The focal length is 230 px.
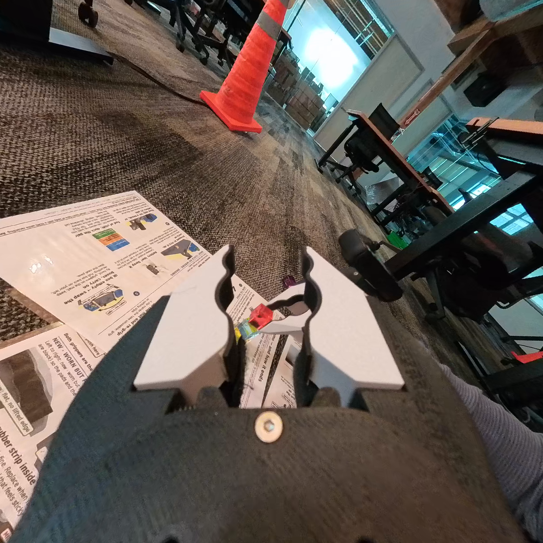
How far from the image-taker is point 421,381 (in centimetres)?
6.3

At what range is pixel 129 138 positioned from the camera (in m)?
0.597

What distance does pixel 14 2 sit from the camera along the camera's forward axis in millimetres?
505

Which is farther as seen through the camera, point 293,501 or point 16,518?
point 16,518

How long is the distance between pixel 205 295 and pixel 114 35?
5.262ft

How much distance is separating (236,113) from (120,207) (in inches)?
46.13

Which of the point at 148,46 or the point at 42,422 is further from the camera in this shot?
the point at 148,46

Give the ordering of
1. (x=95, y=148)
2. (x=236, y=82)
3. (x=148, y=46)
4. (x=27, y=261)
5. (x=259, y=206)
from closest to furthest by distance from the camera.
1. (x=27, y=261)
2. (x=95, y=148)
3. (x=259, y=206)
4. (x=236, y=82)
5. (x=148, y=46)

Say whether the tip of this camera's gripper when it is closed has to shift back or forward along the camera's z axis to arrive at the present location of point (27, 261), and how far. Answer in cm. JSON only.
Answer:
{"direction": "forward", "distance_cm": 13.2}

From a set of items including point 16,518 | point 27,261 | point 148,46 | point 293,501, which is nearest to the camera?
point 293,501

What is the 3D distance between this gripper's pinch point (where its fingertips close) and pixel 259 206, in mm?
749

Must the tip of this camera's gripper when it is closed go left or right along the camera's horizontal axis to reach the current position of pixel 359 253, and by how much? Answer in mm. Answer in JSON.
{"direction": "right", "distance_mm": 91}

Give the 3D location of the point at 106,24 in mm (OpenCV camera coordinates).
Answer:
(-775, -1160, 1070)

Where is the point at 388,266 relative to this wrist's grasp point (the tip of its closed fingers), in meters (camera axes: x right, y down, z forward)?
(0.448, -0.003, 0.721)

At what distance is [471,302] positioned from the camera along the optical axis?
1480mm

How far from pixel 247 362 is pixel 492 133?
3.527 ft

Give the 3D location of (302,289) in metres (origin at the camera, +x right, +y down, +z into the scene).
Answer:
(0.045, 0.026, 0.334)

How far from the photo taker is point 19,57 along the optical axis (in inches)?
20.44

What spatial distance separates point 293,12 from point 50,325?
19.432ft

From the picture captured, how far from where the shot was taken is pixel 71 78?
1.958ft

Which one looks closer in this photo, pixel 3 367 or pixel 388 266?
pixel 3 367

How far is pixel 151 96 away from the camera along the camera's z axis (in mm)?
868

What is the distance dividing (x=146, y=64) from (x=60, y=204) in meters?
1.164

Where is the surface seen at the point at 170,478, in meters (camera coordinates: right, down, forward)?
(-0.019, 0.039, 0.043)

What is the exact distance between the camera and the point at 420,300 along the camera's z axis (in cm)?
167.5

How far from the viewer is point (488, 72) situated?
4597 mm

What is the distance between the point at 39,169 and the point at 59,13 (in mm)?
953
